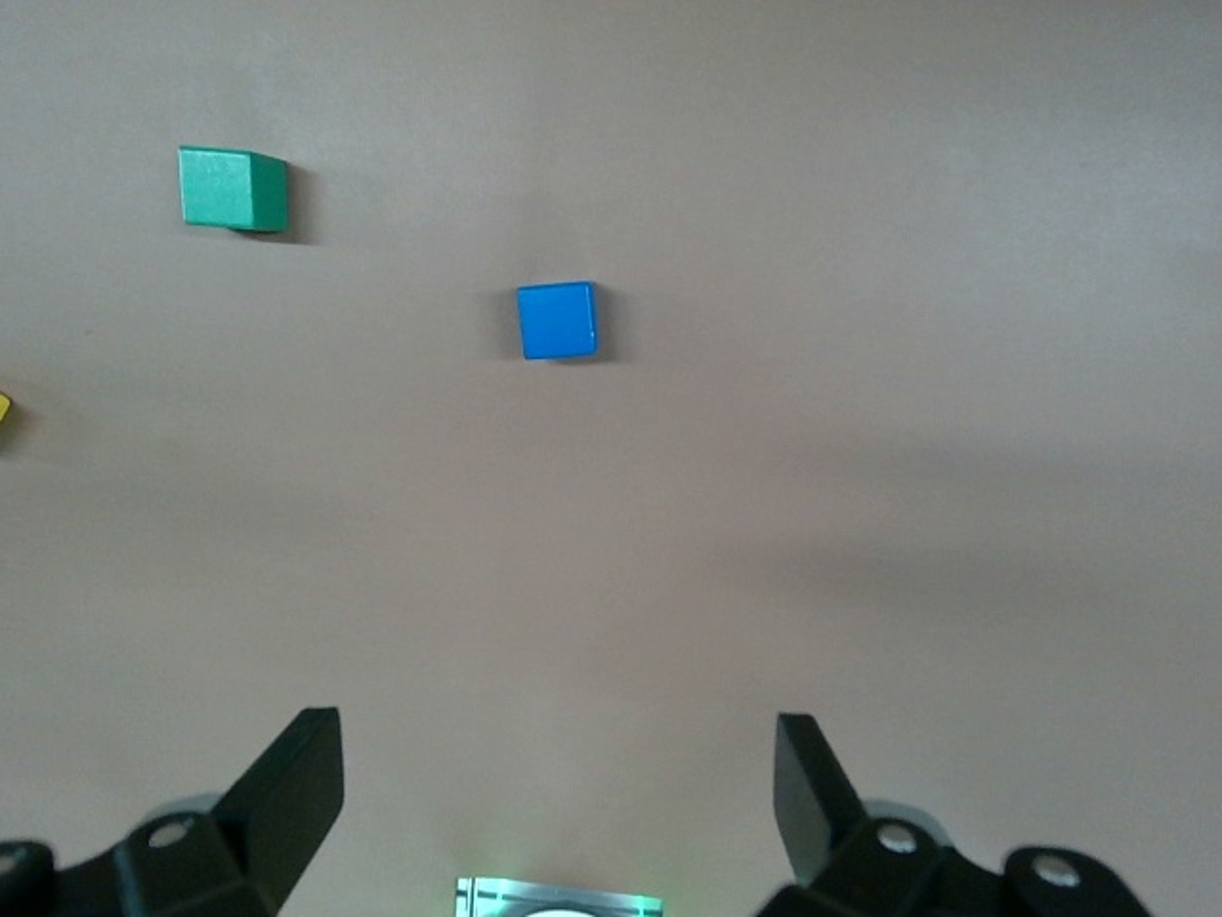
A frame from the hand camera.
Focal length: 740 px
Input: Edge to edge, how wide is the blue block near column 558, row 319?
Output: Approx. 2.0 in.
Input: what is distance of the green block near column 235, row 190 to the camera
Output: Approx. 19.0 in.
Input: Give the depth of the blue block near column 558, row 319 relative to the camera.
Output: Approx. 19.6 in.
